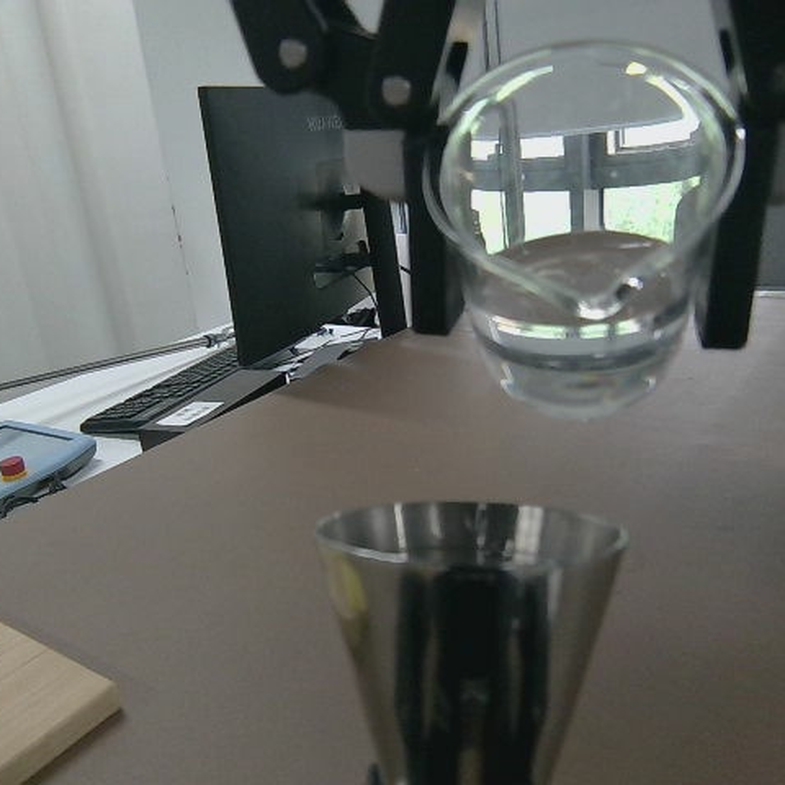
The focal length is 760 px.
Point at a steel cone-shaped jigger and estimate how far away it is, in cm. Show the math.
Pixel: (468, 604)
Edges: (347, 643), (592, 643)
Apparent size = 592 - 347 = 245 px
True size ≈ 3.3 cm
Distance from the camera = focal length · true size / apparent size = 760 · 3.3 / 245 = 10.2 cm
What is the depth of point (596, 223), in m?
0.129
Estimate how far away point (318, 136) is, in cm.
104.6
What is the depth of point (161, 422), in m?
0.970
